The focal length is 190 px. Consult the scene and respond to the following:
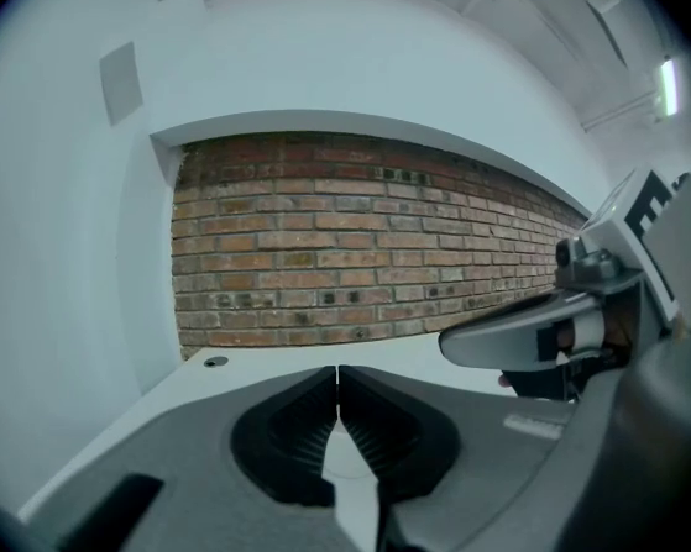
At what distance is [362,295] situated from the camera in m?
0.58

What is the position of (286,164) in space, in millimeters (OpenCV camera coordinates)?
(-184, -357, 527)

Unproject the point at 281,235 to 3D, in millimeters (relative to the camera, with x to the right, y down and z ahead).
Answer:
(-190, -123, 528)

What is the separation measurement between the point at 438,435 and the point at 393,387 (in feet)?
0.13

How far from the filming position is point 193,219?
1.542ft

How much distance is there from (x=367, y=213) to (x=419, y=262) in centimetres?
24.2

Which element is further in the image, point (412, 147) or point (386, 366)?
point (412, 147)

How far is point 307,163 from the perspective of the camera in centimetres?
54.0

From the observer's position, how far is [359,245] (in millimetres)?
577

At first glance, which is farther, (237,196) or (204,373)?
(237,196)

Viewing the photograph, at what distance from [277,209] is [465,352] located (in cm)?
56.5

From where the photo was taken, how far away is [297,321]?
539 mm

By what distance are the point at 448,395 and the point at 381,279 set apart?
21.14 inches

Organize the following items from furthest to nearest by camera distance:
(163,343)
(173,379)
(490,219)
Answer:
1. (490,219)
2. (163,343)
3. (173,379)

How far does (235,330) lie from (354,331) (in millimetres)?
370

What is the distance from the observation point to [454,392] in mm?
65

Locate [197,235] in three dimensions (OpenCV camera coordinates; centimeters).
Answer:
(-45.9, -13.1, 47.4)

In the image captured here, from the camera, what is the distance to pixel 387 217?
1.959 ft

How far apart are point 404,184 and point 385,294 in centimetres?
38.8

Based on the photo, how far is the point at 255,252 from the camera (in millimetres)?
515

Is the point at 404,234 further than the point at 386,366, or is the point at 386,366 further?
the point at 404,234

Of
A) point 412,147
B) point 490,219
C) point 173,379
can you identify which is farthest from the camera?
point 490,219

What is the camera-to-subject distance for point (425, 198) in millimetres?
627
